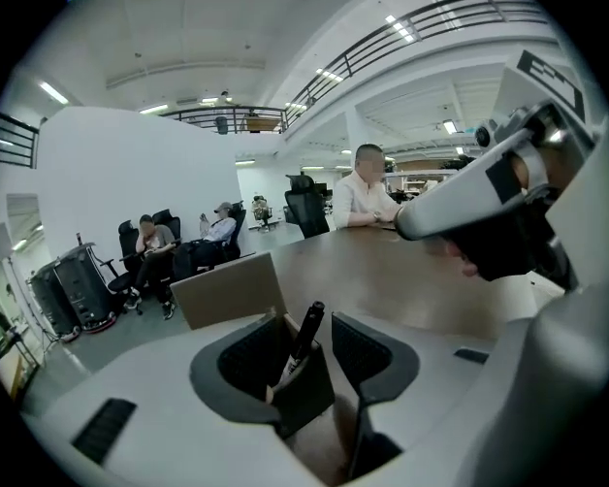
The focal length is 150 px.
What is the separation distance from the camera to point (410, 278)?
0.29 m

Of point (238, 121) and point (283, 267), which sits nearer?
point (283, 267)

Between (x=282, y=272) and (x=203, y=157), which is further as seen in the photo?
(x=203, y=157)

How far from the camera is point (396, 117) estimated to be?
2330 millimetres

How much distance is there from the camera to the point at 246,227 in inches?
93.85

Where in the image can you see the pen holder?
[309, 391]

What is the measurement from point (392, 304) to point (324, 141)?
15.739ft

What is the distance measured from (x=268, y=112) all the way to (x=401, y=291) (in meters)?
5.34

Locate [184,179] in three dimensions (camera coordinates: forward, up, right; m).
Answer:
(1.666, 0.911, -1.721)

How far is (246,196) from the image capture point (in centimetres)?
448.7

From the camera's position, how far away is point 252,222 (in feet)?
15.34

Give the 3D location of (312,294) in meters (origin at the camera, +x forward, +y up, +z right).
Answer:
(0.315, -0.114, 0.018)

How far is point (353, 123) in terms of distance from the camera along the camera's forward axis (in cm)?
188.6

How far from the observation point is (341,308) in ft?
0.85

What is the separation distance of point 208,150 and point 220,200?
804 millimetres

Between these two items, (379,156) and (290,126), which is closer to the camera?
(379,156)

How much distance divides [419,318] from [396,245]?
351mm

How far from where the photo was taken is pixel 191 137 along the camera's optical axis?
157.0 centimetres
